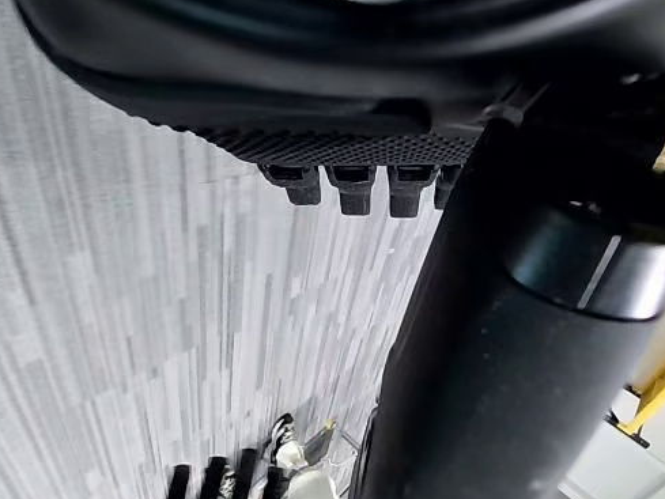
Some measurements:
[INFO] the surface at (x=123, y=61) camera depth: 56 mm
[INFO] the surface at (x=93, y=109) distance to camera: 640 mm
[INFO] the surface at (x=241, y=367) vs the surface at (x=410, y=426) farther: the surface at (x=241, y=367)
